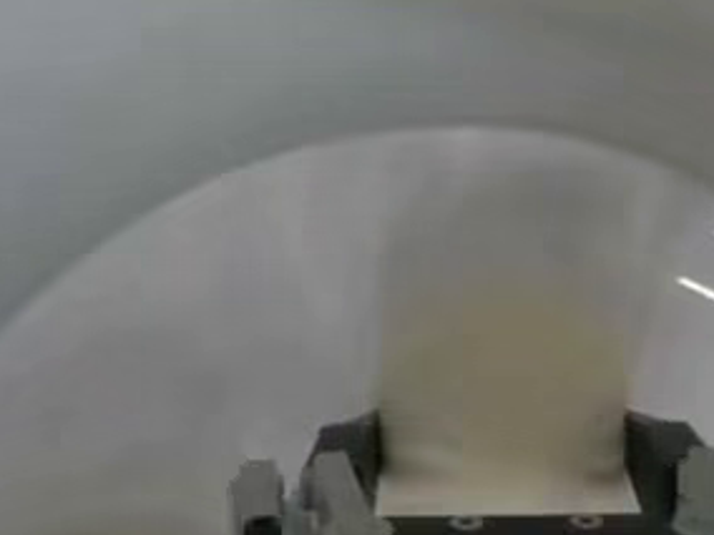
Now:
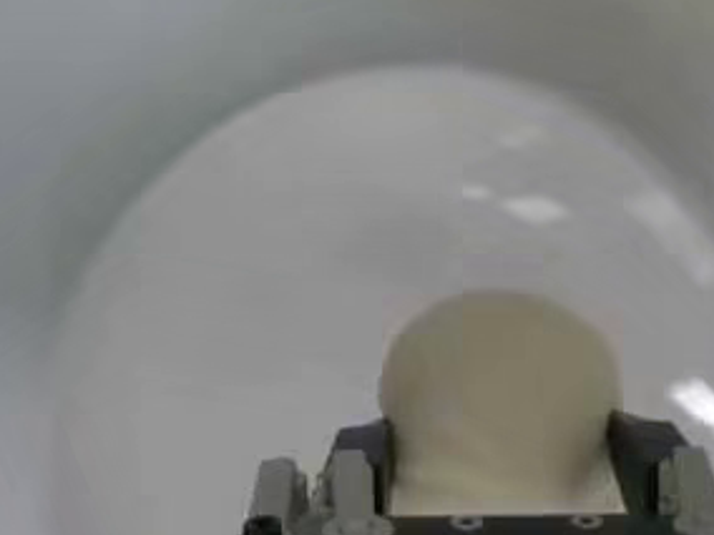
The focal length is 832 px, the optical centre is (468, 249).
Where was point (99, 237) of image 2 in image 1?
out of view
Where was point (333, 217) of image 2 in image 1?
[291, 373]
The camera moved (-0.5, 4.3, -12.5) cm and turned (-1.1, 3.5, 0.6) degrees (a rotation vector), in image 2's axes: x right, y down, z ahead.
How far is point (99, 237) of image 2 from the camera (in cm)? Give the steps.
Match in image 1: out of view, so can't triangulate
Estimated depth ≈ 32.9 cm
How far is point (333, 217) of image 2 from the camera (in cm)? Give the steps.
Match in image 1: (291, 373)
Lens distortion: small
With the camera's turn undone = (291, 373) rotated by (1.1, -3.5, -0.6) degrees = (239, 361)
Shift in y = 361 - 217 = 144 px
Pixels from centre = 361 - 249 = 112 px
Depth = (focal length · move down - pixels from centre · move ahead) / shift = (832 · 4.3 - 112 · (-12.5)) / 144 = (3577.6 - (-1400)) / 144 = 4977.6 / 144 = 34.6 cm
